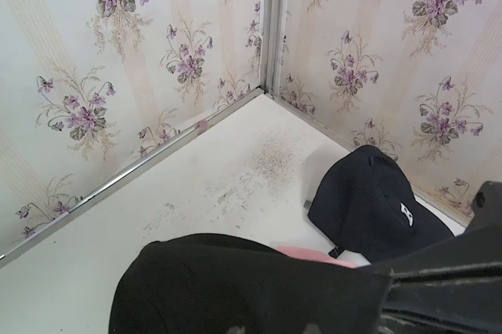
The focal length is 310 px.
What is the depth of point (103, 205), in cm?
55.4
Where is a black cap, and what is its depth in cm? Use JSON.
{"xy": [369, 214], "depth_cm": 49.2}
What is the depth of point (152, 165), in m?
0.620
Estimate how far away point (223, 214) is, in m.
0.559
